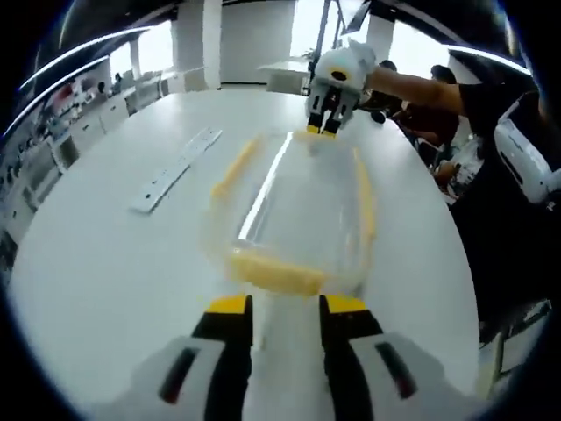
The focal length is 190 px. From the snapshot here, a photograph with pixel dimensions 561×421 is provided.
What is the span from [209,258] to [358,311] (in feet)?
0.563

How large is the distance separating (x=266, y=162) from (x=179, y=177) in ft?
0.531

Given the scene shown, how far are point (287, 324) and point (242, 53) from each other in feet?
17.074

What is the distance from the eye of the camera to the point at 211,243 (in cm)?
21.1

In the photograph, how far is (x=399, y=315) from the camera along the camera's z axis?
0.163 m

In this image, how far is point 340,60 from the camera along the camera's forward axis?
0.184 m

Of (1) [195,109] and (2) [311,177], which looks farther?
(1) [195,109]

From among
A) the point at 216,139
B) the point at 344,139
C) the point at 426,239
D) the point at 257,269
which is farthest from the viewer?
the point at 344,139

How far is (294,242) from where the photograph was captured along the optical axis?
8.85 inches

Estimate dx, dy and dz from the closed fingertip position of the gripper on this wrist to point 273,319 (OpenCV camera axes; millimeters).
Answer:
(-7, 59, 36)

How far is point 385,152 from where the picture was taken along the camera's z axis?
0.429 meters

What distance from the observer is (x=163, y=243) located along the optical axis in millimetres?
201

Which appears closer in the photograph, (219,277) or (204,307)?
(204,307)

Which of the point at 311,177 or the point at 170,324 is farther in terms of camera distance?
the point at 311,177

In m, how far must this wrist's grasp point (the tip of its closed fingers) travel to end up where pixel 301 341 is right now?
0.083

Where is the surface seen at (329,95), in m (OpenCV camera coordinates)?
(0.075, -0.190, 0.259)

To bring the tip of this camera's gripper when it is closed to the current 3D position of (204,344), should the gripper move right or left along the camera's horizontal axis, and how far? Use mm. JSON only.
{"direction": "left", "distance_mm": 28}

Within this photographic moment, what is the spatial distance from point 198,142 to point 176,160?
7.4cm

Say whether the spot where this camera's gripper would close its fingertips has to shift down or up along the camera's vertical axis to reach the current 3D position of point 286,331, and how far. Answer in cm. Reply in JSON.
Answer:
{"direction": "down", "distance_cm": 6.9}

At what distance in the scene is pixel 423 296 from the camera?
0.579 feet

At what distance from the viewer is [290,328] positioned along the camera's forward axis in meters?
0.155

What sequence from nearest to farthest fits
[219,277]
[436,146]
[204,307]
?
[204,307] < [219,277] < [436,146]

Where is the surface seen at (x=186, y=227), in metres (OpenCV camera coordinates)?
(-0.130, 0.024, 0.222)

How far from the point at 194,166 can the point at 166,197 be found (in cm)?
8.7

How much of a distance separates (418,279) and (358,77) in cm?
29.9

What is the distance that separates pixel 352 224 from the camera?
25.2 centimetres

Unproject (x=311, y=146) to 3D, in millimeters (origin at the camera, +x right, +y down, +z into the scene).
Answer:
(41, -95, 263)
